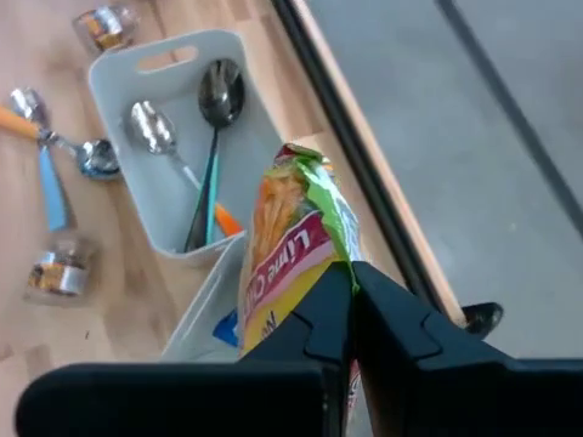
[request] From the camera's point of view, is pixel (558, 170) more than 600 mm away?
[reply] Yes
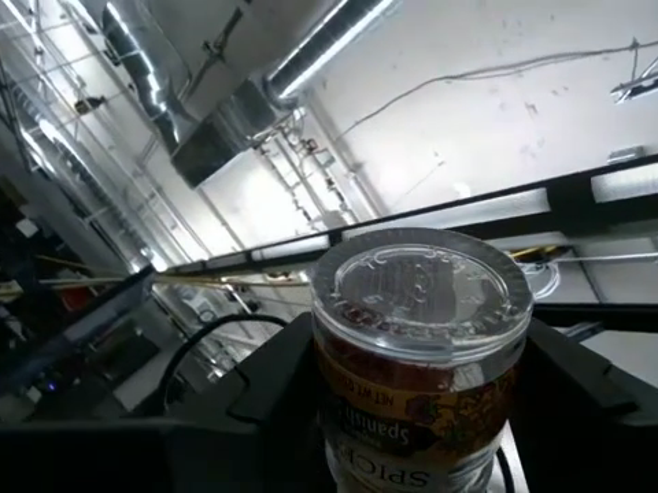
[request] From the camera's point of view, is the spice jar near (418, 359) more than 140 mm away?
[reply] No
